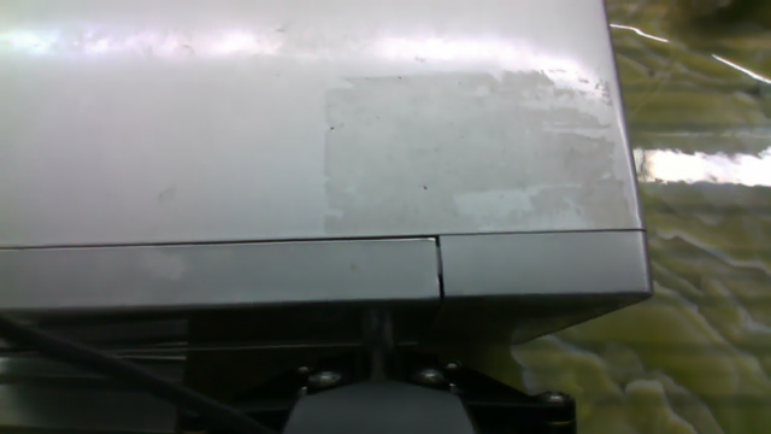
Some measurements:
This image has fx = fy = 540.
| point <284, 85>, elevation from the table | 10.7 inches |
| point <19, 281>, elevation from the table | 10.6 inches |
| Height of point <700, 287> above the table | 0.0 inches |
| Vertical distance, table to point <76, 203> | 10.7 inches |
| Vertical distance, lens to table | 18.5 inches |
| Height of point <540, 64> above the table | 10.7 inches |
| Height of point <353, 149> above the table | 10.7 inches |
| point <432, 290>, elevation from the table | 10.6 inches |
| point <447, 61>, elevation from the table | 10.7 inches |
